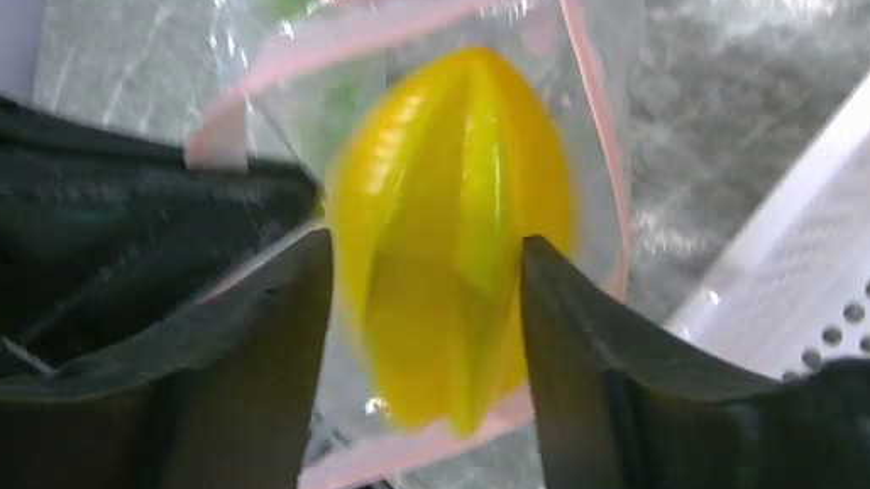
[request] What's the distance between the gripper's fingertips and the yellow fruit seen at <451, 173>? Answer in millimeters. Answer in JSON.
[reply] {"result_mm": 18}
